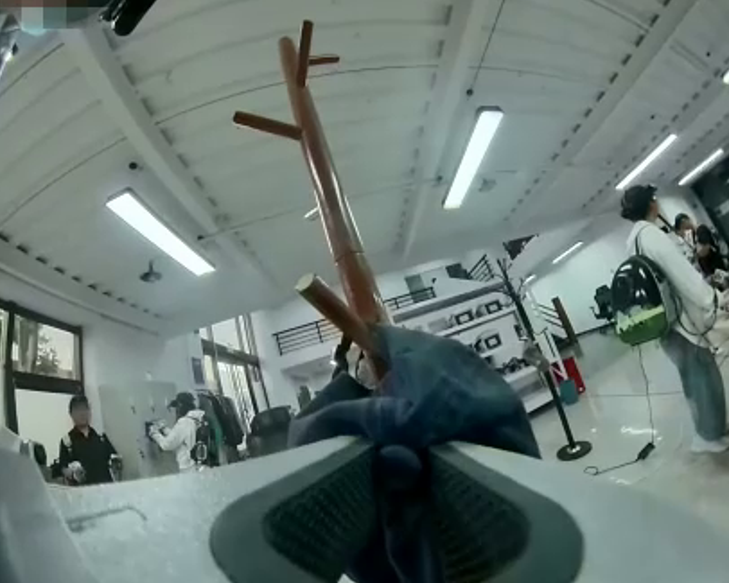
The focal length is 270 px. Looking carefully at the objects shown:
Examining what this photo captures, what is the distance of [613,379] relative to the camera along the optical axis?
248.6 cm

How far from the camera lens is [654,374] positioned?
189.8 cm

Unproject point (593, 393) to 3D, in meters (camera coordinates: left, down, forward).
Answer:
(-2.717, 1.237, 2.432)

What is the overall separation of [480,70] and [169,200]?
253.9 cm

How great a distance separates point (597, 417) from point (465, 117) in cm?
300.7

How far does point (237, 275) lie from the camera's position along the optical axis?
10.876 ft

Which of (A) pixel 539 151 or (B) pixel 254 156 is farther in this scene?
(A) pixel 539 151

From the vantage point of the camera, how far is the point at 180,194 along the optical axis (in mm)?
1723

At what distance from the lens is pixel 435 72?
1.545 meters

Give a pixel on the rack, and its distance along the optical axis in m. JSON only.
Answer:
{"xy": [331, 201], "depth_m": 0.271}

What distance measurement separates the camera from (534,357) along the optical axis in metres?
1.722

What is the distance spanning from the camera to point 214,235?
224.1cm

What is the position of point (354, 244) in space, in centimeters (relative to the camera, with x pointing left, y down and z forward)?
(1.0, -4.4, 25.6)

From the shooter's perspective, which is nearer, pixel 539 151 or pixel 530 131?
pixel 530 131

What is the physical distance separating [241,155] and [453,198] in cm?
182.3

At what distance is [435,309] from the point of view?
3387 millimetres

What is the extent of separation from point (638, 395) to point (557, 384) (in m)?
1.107

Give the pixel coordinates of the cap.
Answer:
(421,391)

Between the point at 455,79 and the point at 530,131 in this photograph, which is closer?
the point at 455,79
